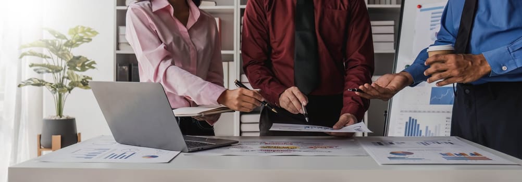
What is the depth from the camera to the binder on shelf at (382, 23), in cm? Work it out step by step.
Edge pixels: (370, 23), (394, 23)
Actual size across the line of sight ≈ 18.5 cm
Apparent size = 394 − 370 = 24 px
Focal length ≈ 390 px
Distance = focal length × actual size ÷ apparent size = 390 × 18.5 ÷ 24 = 300.6 cm
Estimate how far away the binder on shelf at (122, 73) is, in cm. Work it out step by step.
Edge pixels: (123, 64), (123, 81)
Actual size across the line of sight ≈ 13.5 cm
Apparent size = 81 − 64 = 17 px
Distance = focal length × actual size ÷ apparent size = 390 × 13.5 ÷ 17 = 309.7 cm
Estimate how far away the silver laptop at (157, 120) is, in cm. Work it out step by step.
Edge pixels: (90, 81), (237, 142)
Actual size across the line of sight ≈ 41.1 cm
Apparent size = √((237 − 90)² + (142 − 81)²) = 159 px
Distance = focal length × actual size ÷ apparent size = 390 × 41.1 ÷ 159 = 100.8 cm
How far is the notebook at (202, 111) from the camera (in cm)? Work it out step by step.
Edge pixels: (173, 113), (230, 108)
Actual size across the line of sight ≈ 14.8 cm
Apparent size = √((230 − 173)² + (113 − 108)²) = 57 px
Distance = focal length × actual size ÷ apparent size = 390 × 14.8 ÷ 57 = 101.3 cm
